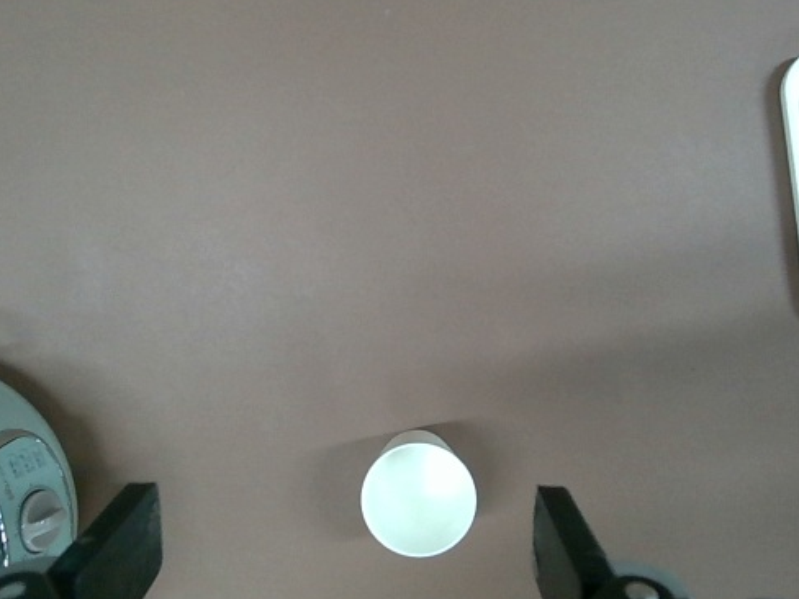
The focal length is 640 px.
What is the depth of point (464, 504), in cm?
41.9
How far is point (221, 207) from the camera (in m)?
0.510
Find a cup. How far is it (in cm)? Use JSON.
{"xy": [419, 490], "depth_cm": 42.2}
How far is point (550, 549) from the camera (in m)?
0.134
